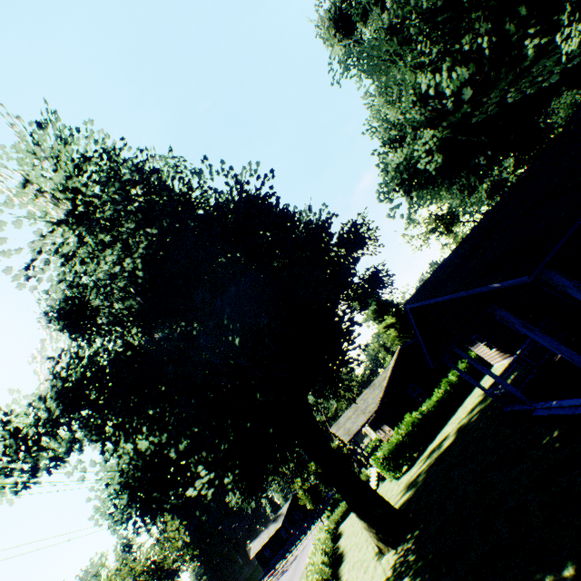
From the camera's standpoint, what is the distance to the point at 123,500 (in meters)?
13.0

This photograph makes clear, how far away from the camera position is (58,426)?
31.8ft

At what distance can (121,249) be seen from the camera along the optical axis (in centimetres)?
1308

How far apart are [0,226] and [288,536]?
81875mm

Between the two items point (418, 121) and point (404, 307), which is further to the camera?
point (418, 121)

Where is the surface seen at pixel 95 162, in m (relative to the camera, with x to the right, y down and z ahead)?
(-8.42, -5.52, 12.56)

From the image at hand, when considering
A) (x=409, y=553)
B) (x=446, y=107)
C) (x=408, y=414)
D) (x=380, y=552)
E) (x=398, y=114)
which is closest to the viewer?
(x=409, y=553)

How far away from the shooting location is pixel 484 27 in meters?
16.8

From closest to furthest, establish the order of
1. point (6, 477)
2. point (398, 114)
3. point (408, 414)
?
point (6, 477) < point (398, 114) < point (408, 414)

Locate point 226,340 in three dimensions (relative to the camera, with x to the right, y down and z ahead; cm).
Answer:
(-210, 165, 952)

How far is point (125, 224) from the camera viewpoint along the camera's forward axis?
952 cm

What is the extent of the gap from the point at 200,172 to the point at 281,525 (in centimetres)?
7886

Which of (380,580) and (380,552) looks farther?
(380,552)

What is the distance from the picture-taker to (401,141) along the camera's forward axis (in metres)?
22.7

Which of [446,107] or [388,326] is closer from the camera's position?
[446,107]

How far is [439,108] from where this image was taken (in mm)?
20234

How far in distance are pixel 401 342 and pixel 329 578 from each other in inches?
1303

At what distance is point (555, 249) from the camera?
568cm

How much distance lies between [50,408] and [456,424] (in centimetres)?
2269

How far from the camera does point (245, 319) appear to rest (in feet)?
39.2

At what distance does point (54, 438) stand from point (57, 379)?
6.39 feet

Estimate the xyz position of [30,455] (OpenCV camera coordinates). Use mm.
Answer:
(-8177, 5180, 9133)

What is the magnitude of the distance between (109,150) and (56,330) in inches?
327
